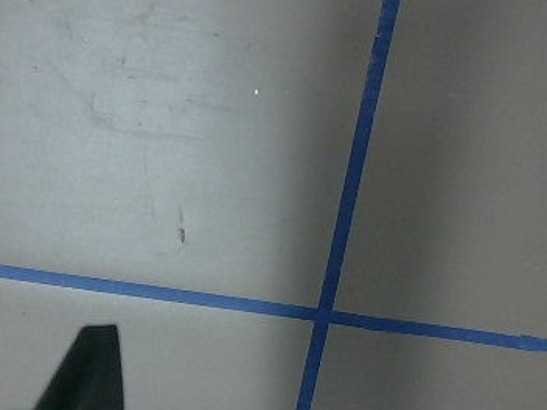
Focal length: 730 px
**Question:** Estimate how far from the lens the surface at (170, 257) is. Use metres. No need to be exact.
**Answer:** 0.48 m.

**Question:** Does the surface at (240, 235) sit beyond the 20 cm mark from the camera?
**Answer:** Yes.

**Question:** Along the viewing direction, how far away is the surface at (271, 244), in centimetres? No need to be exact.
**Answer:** 48 cm.

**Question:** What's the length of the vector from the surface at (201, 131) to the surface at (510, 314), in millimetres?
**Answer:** 244 mm.

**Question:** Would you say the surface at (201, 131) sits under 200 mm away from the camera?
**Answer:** No.

